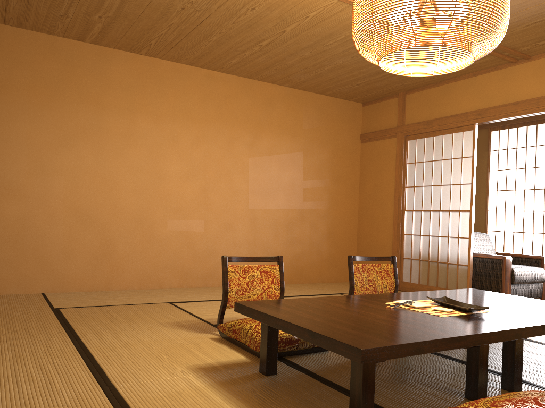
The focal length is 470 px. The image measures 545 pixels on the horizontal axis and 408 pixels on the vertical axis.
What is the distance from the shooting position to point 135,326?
11.0 feet

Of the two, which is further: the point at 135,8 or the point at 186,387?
the point at 135,8

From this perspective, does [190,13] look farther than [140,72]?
No

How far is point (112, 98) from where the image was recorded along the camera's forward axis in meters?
4.86

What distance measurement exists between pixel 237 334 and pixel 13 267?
2.68 meters

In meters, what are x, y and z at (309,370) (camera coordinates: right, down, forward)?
(0.20, 0.85, 2.54)

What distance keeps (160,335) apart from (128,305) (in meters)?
1.13

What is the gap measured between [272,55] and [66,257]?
290 cm

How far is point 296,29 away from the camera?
4.17 metres

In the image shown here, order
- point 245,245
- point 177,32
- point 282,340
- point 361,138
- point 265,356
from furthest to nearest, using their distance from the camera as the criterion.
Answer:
1. point 361,138
2. point 245,245
3. point 177,32
4. point 282,340
5. point 265,356

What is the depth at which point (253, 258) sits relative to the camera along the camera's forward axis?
11.0 ft

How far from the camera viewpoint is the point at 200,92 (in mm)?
5364

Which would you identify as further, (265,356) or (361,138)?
(361,138)

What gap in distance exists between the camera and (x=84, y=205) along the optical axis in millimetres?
4733

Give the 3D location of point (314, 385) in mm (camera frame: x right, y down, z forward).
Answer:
(204, 841, 2304)

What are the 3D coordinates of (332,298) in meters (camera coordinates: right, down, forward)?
(0.35, 0.50, 2.77)

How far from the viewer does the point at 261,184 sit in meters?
5.78

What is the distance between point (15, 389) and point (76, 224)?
2.82 metres

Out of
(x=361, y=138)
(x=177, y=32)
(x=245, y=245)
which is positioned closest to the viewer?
(x=177, y=32)

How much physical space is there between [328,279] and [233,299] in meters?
3.31

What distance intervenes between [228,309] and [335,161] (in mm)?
2992

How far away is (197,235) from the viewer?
211 inches

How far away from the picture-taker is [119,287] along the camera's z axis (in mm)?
4918
